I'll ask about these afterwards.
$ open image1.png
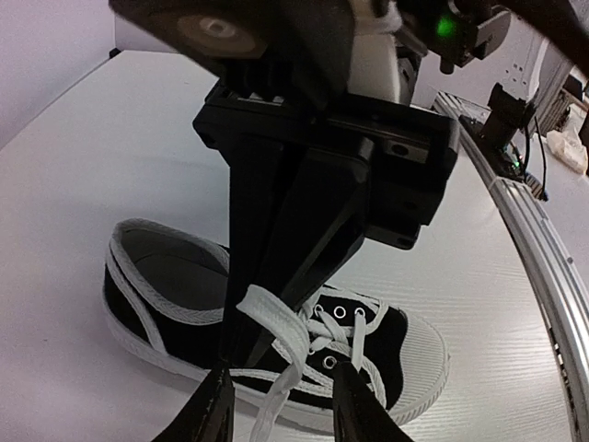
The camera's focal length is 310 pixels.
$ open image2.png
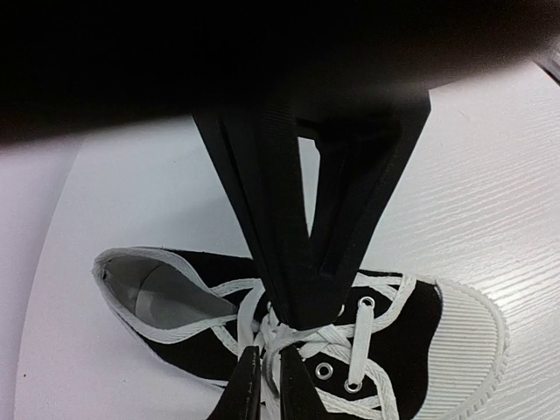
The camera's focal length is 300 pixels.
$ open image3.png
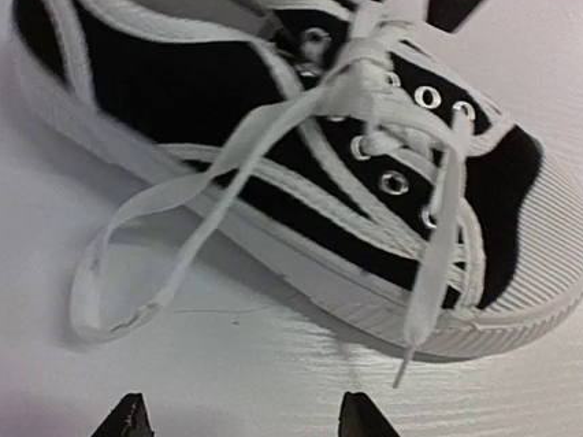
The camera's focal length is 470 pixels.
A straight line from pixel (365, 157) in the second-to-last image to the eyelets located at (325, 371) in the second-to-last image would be 10.3 cm long.
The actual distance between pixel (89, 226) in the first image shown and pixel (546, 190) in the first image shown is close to 74.1 cm.
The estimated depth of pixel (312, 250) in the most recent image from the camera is 13.5 cm.
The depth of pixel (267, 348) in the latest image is 15.9 cm.
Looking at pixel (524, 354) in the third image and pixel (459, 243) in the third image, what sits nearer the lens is pixel (459, 243) in the third image.
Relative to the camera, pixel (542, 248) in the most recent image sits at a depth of 14.9 cm.
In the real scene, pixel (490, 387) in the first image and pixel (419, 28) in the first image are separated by 28.7 cm, point to point.
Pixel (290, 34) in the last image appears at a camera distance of 13.2 cm.
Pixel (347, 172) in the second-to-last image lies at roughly 9.2 cm from the camera.
